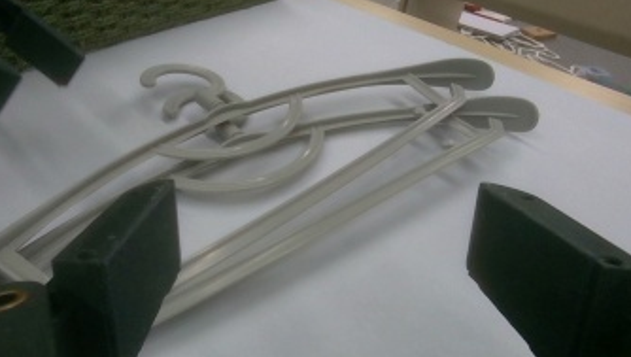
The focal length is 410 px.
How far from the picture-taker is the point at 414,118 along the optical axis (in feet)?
1.093

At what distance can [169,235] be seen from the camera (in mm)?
89

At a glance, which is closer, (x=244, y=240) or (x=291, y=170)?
(x=244, y=240)

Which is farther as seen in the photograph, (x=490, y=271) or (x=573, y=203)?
(x=573, y=203)

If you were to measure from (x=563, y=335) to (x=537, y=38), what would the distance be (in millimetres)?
2506

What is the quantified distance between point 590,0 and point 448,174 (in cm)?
146.7

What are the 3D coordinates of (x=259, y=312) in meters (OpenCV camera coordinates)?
(-0.028, 0.066, 0.201)

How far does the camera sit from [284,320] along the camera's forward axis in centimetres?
20.0

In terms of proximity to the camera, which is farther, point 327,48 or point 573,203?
point 327,48

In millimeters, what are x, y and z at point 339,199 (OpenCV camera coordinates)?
(15, 13, 266)

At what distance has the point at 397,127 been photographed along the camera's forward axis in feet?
1.086

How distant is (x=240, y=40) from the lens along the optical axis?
421 millimetres

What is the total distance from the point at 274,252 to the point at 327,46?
0.274 meters

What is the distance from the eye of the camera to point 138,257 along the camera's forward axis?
0.074 m

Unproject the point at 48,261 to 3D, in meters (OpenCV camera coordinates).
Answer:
(-0.137, 0.043, 0.201)

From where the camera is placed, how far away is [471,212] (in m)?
0.271

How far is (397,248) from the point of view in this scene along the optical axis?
0.242 meters

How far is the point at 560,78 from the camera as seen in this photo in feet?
1.563

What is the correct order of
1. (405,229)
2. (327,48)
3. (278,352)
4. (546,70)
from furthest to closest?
(546,70) > (327,48) > (405,229) > (278,352)

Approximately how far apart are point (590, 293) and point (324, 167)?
0.220m

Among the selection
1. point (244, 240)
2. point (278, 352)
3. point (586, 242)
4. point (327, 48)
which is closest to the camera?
point (586, 242)

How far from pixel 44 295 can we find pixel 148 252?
0.066 ft

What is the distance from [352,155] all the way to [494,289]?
208mm
